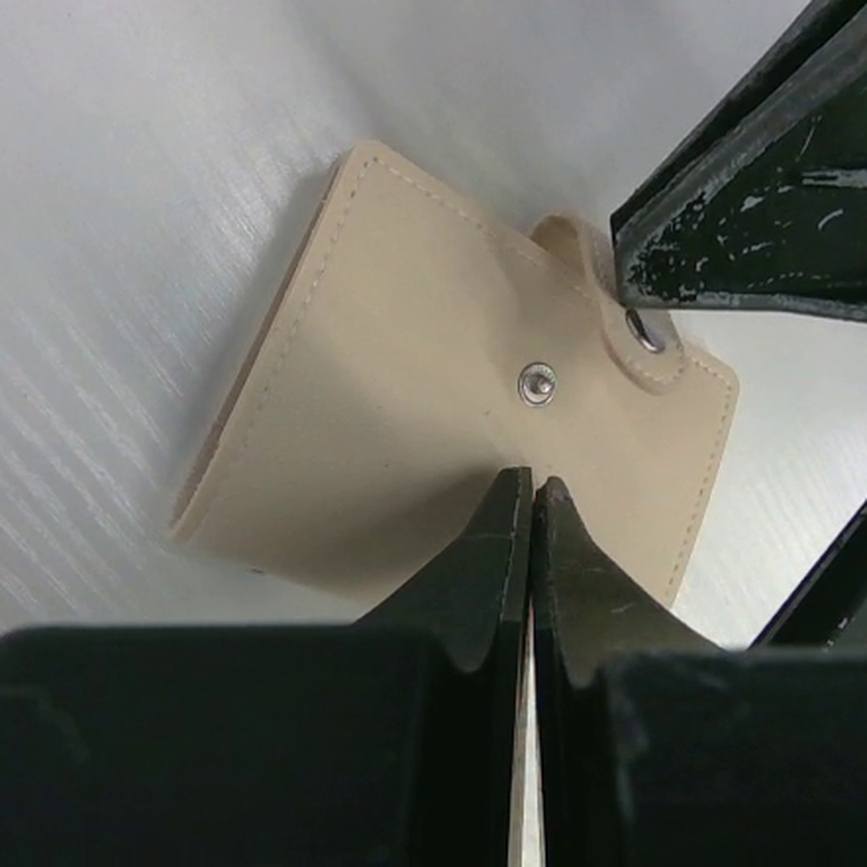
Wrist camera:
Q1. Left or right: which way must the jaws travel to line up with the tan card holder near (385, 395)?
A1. left

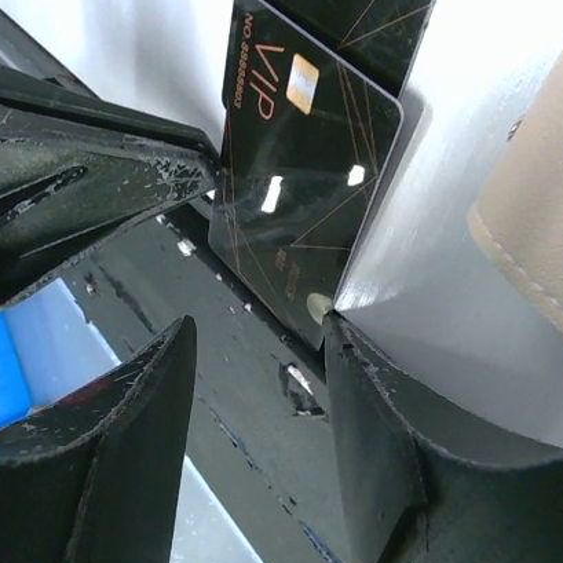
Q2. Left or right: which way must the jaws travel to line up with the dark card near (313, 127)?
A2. right

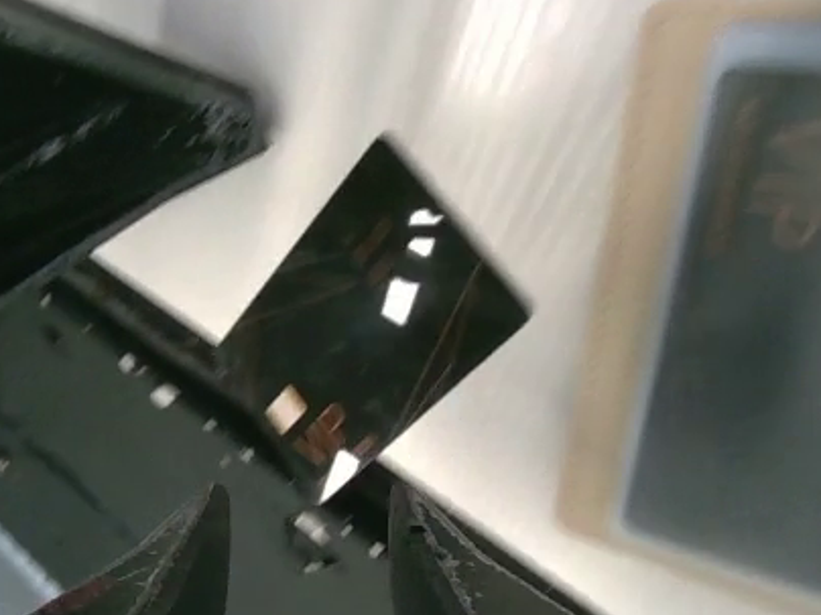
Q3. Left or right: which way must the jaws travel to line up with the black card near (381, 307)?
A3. right

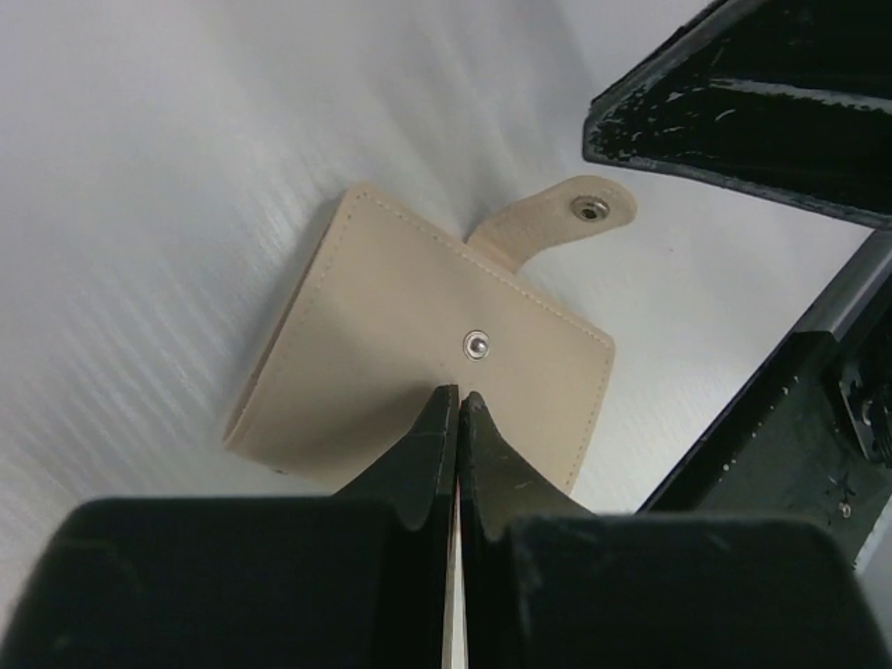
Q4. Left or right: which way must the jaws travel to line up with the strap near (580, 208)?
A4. right

